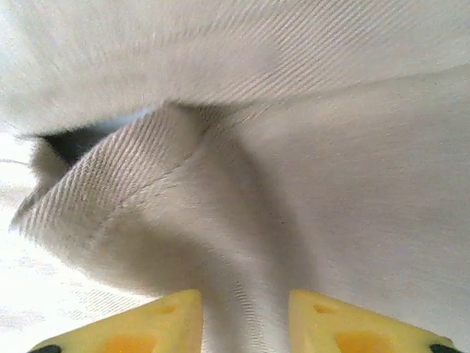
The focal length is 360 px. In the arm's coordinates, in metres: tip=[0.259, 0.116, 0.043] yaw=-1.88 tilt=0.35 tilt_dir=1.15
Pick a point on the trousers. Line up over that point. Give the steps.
Trousers: pixel (252, 223)
Going straight down, the gripper lands at: (278, 239)
Error right in the picture ≈ -0.008 m
Error up in the picture ≈ 0.006 m
Picture right, in the arm's axes = (cos(yaw), sin(yaw)) = (cos(-1.88), sin(-1.88)) = (-0.304, -0.953)
Picture up, in the arm's axes = (-sin(yaw), cos(yaw)) = (0.953, -0.304)
Move = error right · picture right + error up · picture up = -0.008 · (-0.304, -0.953) + 0.006 · (0.953, -0.304) = (0.008, 0.006) m
Target = tip + move = (0.259, 0.116) + (0.008, 0.006) = (0.267, 0.122) m
Length of the move = √(0.008² + 0.006²) = 0.010 m
Already lined up (within 0.02 m)? 0.010 < 0.02, so yes
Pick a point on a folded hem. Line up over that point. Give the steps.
Folded hem: pixel (106, 195)
Going straight down, the gripper lands at: (278, 239)
Error right in the picture ≈ -0.053 m
Error up in the picture ≈ 0.017 m
Picture right, in the arm's axes = (cos(yaw), sin(yaw)) = (cos(-1.88), sin(-1.88)) = (-0.304, -0.953)
Picture up, in the arm's axes = (-sin(yaw), cos(yaw)) = (0.953, -0.304)
Move = error right · picture right + error up · picture up = -0.053 · (-0.304, -0.953) + 0.017 · (0.953, -0.304) = (0.032, 0.045) m
Target = tip + move = (0.259, 0.116) + (0.032, 0.045) = (0.291, 0.161) m
Length of the move = √(0.032² + 0.045²) = 0.055 m
Already lined up (within 0.02 m)? 0.055 ≥ 0.02, so no
